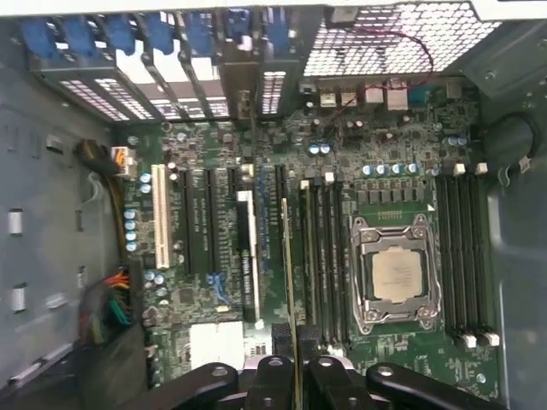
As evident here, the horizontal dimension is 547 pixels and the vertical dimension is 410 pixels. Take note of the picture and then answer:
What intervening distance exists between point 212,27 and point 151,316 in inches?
8.94

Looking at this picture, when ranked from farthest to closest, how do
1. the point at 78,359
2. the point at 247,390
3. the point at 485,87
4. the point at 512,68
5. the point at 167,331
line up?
the point at 167,331 > the point at 485,87 > the point at 512,68 > the point at 78,359 > the point at 247,390

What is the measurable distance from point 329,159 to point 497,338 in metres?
0.209

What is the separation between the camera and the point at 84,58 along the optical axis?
181 mm

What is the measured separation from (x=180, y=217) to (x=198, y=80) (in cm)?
12.1

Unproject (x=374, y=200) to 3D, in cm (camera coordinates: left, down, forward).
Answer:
(-9.0, -0.8, 29.6)

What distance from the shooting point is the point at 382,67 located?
0.252 meters

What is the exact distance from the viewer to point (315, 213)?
0.970 ft

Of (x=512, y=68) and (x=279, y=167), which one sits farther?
(x=279, y=167)

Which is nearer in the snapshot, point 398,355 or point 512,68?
point 512,68

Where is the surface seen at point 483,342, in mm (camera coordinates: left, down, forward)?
(-180, 114, 286)

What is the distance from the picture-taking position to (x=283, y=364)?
0.107 m

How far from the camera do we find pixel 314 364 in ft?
0.356

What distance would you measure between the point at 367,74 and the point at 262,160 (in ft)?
0.358

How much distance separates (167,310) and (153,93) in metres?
0.177

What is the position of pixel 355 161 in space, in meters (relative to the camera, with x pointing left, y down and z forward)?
(-0.074, -0.043, 0.300)

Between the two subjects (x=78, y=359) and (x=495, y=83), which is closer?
(x=78, y=359)

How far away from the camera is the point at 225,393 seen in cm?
9.2

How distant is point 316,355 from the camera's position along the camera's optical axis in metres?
0.120

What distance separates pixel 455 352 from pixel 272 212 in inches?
8.15

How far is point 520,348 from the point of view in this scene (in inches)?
10.94

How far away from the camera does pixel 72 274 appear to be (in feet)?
0.715

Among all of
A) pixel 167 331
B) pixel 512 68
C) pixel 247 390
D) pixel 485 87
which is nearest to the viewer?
pixel 247 390
